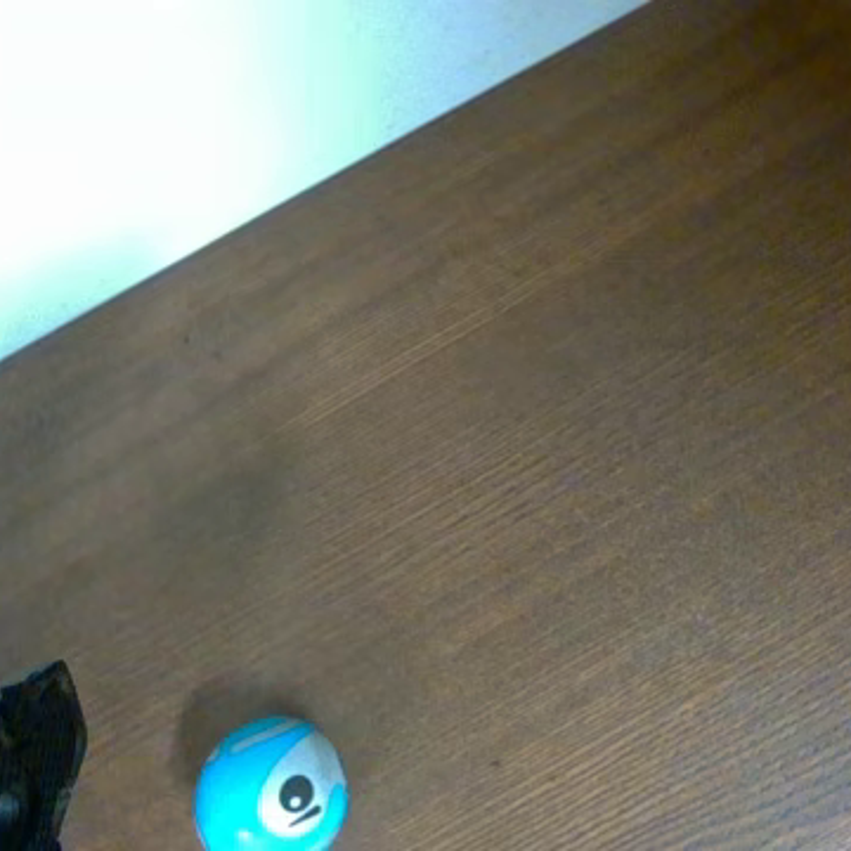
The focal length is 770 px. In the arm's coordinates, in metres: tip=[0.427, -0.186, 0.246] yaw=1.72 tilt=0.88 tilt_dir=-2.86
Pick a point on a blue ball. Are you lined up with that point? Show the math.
Blue ball: at (275, 793)
Spot straight below the gripper: (547, 758)
Offset right in the picture ≈ -0.098 m
Offset up in the picture ≈ -0.014 m
Picture right, in the arm's axes = (cos(yaw), sin(yaw)) = (cos(1.72), sin(1.72)) = (-0.149, 0.989)
Picture up, in the arm's axes = (-sin(yaw), cos(yaw)) = (-0.989, -0.149)
Move = offset right * picture right + offset up * picture up = -0.098 * (-0.149, 0.989) + (-0.014) * (-0.989, -0.149) = (0.028, -0.095) m
Goal = tip + move = (0.427, -0.186) + (0.028, -0.095) = (0.455, -0.281) m
Distance to move = sqrt(0.028^2 + (-0.095)^2) = 0.099 m
Lined up (within 0.02 m)? 0.099 >= 0.02, so no
